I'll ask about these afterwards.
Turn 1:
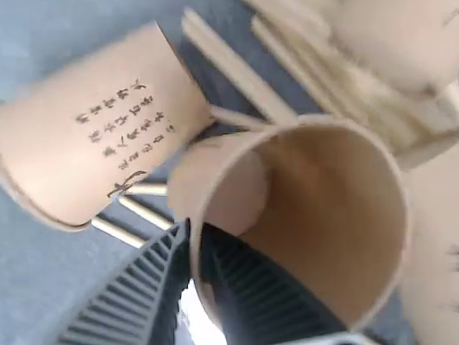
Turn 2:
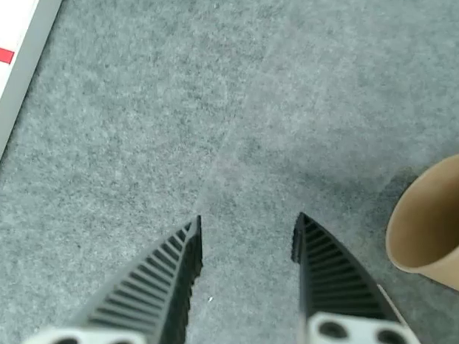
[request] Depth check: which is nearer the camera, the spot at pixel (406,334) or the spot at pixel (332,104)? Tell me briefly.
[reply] I'd say the spot at pixel (406,334).
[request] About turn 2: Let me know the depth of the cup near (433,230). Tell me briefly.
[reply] Its depth is about 21.5 centimeters.
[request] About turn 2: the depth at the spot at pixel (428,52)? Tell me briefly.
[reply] It's roughly 23.3 centimeters from the lens.
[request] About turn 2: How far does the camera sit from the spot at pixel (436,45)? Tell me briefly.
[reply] Roughly 23.3 centimeters.
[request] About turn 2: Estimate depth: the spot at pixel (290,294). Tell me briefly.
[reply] Estimated at 22.6 centimeters.
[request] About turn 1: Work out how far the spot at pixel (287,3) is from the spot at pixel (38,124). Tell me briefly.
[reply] Roughly 12.9 centimeters in a straight line.
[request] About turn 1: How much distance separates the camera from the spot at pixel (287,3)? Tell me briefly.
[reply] Around 19.3 centimeters.
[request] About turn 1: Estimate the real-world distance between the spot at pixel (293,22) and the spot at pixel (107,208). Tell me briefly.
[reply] roughly 14.7 centimeters
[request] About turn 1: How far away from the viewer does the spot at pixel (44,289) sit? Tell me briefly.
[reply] 24.6 centimeters.
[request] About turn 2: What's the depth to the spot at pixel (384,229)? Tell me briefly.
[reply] It's roughly 22.5 centimeters from the lens.
